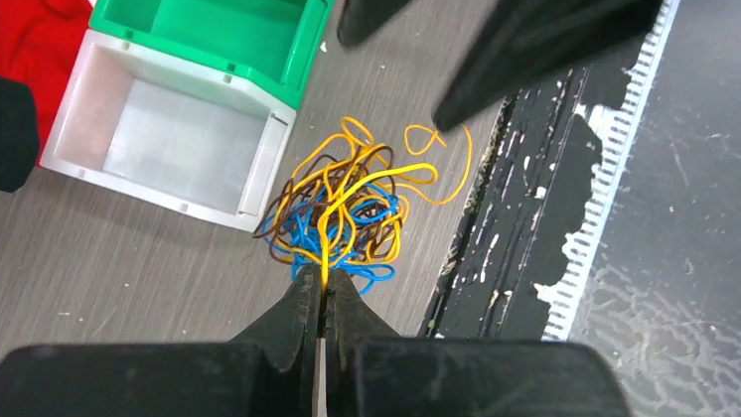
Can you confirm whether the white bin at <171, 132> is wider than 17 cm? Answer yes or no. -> No
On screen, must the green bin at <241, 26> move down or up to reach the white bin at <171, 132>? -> Down
